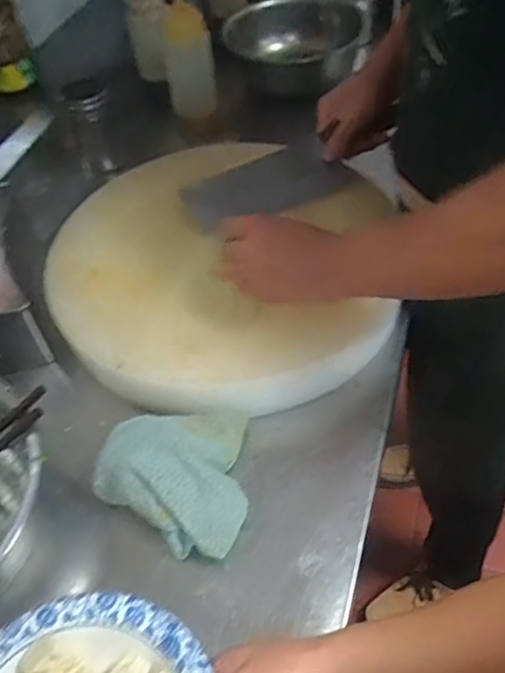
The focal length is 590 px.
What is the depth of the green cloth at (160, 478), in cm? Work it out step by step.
Edge pixels: (94, 493), (245, 493)
Actual size ≈ 13.8 cm
Size in pixels = 245 - 94 = 151 px
Distance from the camera = focal length * actual size / size in pixels = 590 * 13.8 / 151 = 53.9 cm
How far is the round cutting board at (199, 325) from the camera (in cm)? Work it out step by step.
Edge pixels: (45, 300), (398, 302)
Actual size ≈ 41.0 cm
Size in pixels = sqrt((398 - 45)^2 + (302 - 300)^2) = 353 px
Distance from the camera = focal length * actual size / size in pixels = 590 * 41.0 / 353 = 68.5 cm
